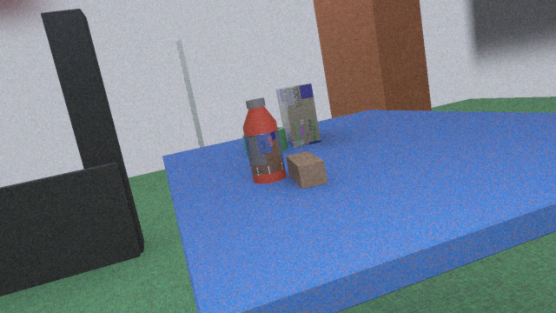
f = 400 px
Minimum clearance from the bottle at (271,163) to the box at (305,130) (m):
0.241
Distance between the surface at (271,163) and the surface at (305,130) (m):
0.302
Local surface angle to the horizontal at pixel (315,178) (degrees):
90
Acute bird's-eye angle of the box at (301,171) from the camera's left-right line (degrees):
80
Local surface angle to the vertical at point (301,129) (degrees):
0
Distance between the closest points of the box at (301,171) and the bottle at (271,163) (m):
0.005
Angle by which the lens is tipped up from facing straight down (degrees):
80
